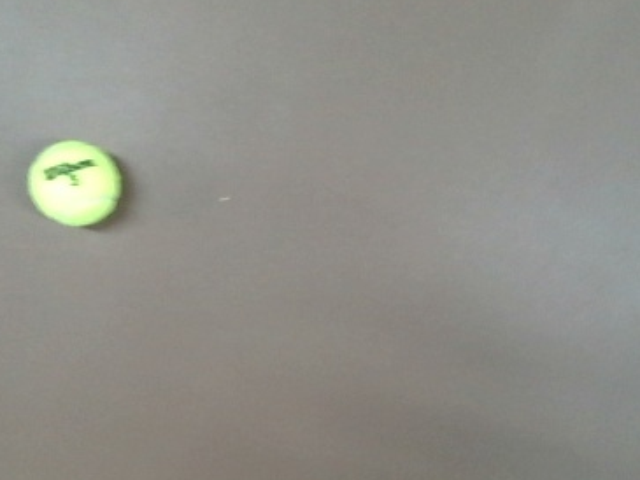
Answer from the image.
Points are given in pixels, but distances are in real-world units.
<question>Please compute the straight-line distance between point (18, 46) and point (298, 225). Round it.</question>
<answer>28 centimeters</answer>
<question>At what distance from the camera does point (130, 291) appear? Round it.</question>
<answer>59 centimeters</answer>
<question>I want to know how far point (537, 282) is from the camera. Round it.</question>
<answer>63 centimeters</answer>
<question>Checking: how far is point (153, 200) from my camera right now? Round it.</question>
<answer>59 centimeters</answer>
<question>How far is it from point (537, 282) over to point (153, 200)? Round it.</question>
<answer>35 centimeters</answer>
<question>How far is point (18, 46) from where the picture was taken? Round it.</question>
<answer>57 centimeters</answer>
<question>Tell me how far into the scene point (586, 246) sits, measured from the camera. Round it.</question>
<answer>63 centimeters</answer>
